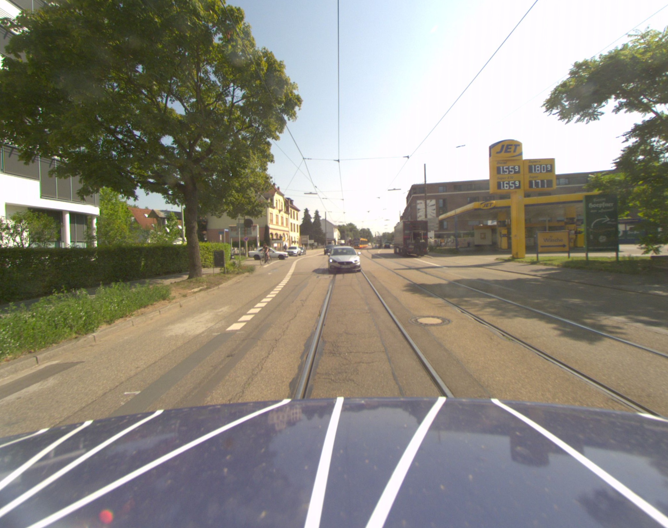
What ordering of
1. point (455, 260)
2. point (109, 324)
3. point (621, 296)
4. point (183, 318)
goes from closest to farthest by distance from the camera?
1. point (109, 324)
2. point (183, 318)
3. point (621, 296)
4. point (455, 260)

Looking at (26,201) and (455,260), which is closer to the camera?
(26,201)

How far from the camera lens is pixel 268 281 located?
47.4 feet

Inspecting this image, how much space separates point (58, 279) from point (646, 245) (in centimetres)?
2452

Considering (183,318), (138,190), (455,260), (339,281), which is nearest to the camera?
(183,318)

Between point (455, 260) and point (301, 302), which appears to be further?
point (455, 260)

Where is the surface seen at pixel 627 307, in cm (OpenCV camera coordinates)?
(690, 101, 696)

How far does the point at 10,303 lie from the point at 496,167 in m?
23.7

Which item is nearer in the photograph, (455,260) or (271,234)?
(455,260)

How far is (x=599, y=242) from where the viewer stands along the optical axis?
13211mm

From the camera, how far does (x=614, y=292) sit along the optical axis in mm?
8770

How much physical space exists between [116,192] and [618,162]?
779 inches

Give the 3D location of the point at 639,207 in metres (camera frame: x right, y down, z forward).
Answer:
(15.10, -2.79, 14.35)

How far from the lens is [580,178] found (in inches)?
2807

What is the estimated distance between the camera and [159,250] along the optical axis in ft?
51.1

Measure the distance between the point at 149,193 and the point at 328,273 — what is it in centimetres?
925

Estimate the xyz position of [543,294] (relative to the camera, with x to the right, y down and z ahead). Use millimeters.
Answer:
(6337, 890, 8969)

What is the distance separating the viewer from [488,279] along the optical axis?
12.3m

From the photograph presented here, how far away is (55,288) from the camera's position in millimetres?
10338

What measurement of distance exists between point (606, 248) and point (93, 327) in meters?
18.4

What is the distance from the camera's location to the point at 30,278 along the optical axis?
372 inches

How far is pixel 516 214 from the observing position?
19.5 meters

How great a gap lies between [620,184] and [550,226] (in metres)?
35.3
